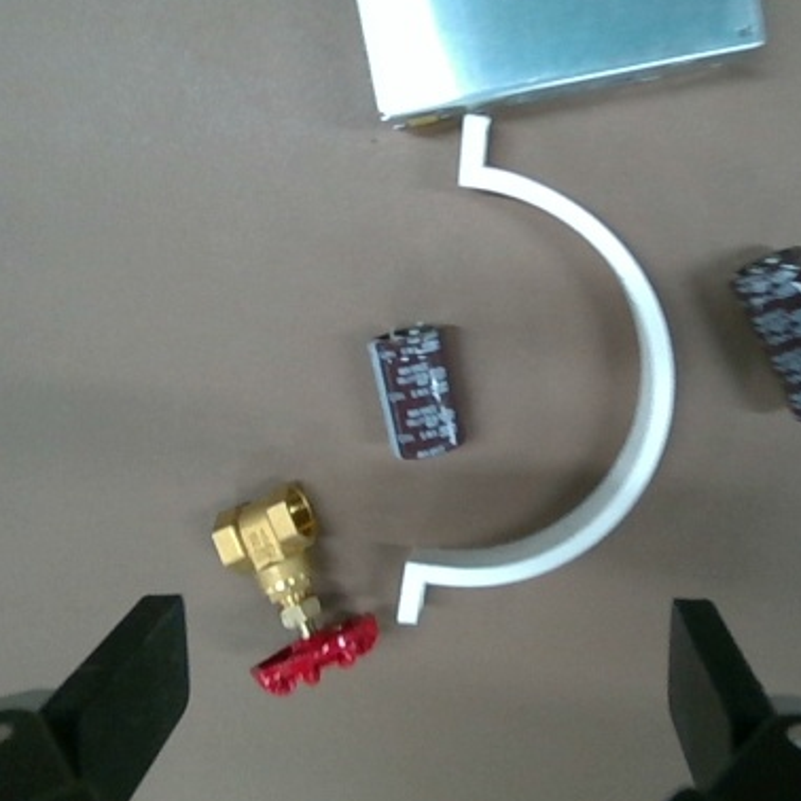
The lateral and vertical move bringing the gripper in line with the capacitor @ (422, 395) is eleven millimetres left and twenty-seven millimetres up.
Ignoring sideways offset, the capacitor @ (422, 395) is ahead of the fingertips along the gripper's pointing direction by one hundred forty-six millimetres.
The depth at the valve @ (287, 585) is three hundred twenty-two millimetres.
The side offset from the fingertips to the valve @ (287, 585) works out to sixty-five millimetres left.
